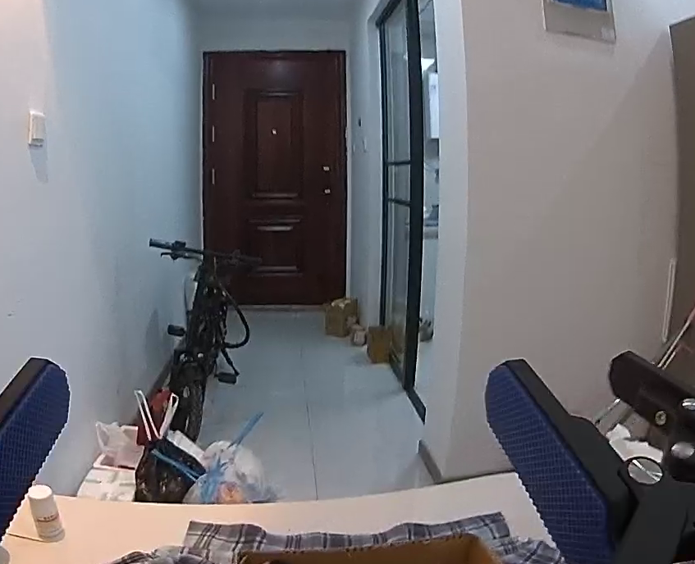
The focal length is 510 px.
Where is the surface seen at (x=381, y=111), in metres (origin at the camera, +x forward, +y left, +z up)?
(3.104, -0.238, 1.085)

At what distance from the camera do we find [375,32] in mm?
3076

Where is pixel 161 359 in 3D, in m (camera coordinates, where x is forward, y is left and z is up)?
(2.608, 1.001, -0.443)

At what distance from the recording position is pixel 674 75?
5.116ft

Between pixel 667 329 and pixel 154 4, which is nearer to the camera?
pixel 667 329

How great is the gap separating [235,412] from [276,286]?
1.921 metres

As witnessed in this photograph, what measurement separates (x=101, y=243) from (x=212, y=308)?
83.5cm

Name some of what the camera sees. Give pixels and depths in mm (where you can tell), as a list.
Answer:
- bicycle [210, 319]
- white bottle [43, 511]: 444 mm

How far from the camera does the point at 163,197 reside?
2666mm

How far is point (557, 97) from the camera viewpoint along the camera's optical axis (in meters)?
1.520

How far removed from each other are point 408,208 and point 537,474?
2622 millimetres

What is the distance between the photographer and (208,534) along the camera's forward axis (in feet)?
1.674

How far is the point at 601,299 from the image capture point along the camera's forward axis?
1.684 m

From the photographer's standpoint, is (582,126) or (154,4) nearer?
(582,126)

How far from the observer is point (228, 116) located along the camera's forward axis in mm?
3892

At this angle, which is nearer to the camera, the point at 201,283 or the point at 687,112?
the point at 687,112

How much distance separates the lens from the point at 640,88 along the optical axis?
155.5 cm

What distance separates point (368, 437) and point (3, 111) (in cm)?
191.5
